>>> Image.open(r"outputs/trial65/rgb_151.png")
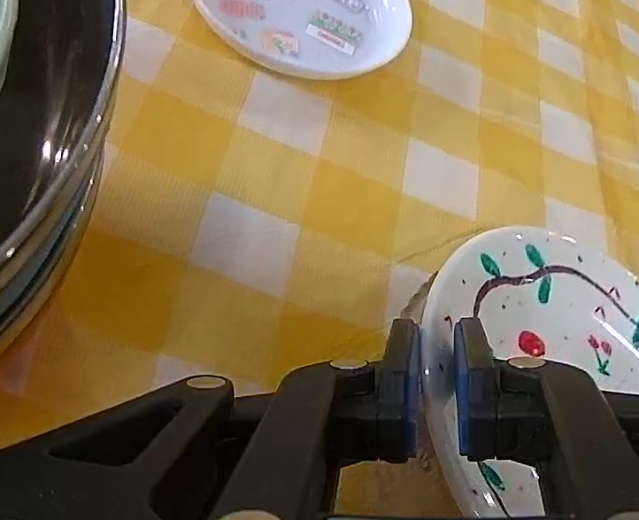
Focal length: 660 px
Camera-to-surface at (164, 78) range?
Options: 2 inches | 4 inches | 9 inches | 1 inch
9 inches
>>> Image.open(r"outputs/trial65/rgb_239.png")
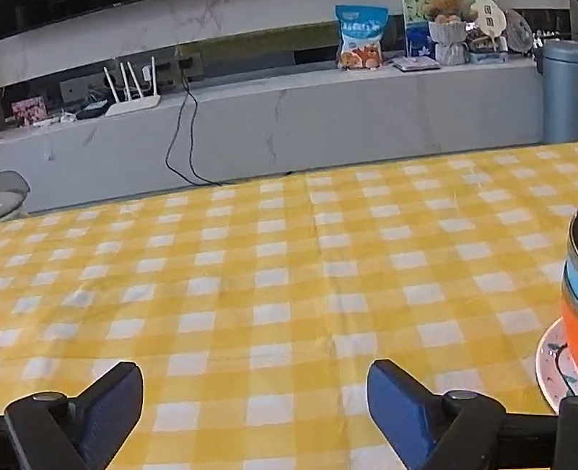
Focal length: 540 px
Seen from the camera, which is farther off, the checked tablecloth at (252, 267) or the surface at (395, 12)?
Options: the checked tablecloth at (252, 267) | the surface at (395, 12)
the surface at (395, 12)
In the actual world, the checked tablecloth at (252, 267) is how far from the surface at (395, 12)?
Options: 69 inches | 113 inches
69 inches
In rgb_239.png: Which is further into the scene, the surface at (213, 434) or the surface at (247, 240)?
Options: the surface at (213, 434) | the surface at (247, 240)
the surface at (247, 240)
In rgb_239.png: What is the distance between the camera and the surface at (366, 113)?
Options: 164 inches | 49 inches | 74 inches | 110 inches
74 inches
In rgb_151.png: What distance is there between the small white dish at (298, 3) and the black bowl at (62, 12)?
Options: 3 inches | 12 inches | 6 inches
6 inches
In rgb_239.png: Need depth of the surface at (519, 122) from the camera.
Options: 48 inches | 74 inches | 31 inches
74 inches
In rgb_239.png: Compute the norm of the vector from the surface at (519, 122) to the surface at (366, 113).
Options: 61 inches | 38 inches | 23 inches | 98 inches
23 inches
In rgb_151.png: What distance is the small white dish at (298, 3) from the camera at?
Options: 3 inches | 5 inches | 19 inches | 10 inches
10 inches
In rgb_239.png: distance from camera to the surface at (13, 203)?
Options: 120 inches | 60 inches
60 inches
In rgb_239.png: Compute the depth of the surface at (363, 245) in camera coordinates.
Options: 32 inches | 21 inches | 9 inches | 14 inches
21 inches
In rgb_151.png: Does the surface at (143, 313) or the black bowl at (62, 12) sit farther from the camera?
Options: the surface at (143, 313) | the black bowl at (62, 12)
the surface at (143, 313)
